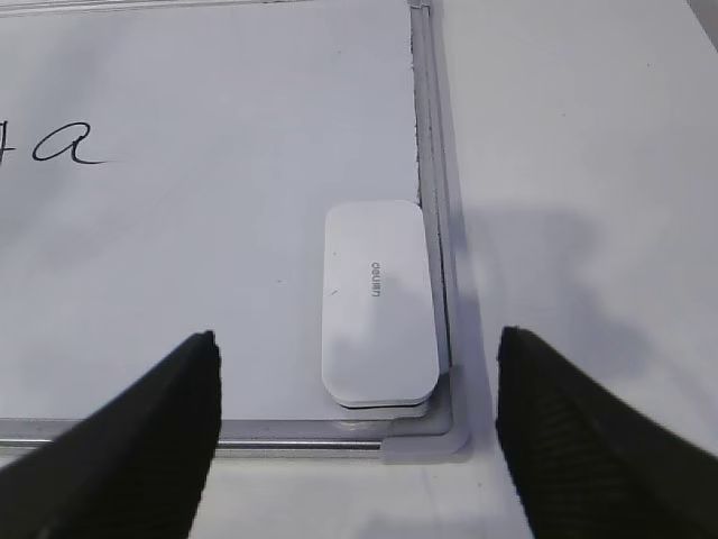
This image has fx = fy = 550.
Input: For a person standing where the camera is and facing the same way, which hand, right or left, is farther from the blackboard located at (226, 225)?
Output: right
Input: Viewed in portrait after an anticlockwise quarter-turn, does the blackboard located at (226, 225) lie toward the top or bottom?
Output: bottom
